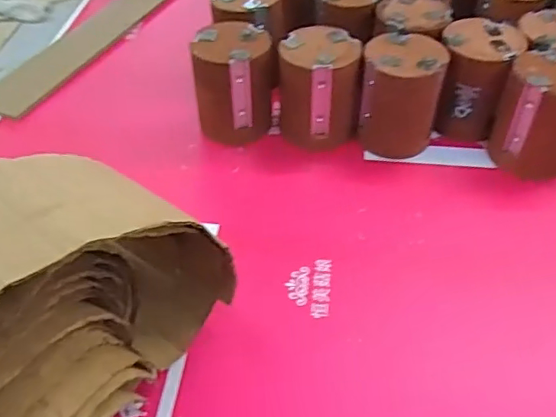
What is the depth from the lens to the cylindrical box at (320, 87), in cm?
57.2
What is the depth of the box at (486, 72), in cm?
57.9
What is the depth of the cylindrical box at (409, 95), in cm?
56.4
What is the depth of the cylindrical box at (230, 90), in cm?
58.1
